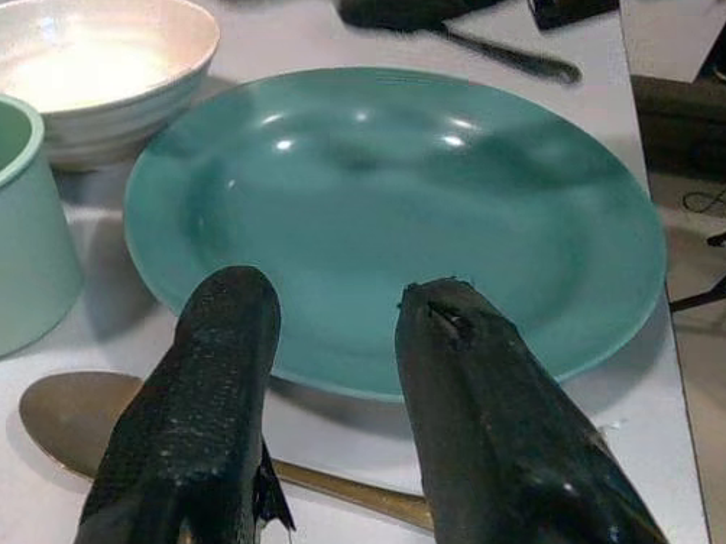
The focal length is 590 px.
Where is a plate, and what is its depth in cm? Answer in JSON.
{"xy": [359, 183], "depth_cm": 31.3}
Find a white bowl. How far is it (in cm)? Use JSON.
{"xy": [112, 62], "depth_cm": 37.7}
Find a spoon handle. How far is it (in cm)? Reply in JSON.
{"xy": [404, 507], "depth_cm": 19.3}
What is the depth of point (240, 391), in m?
0.07
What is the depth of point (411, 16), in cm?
22.9
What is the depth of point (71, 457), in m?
0.20
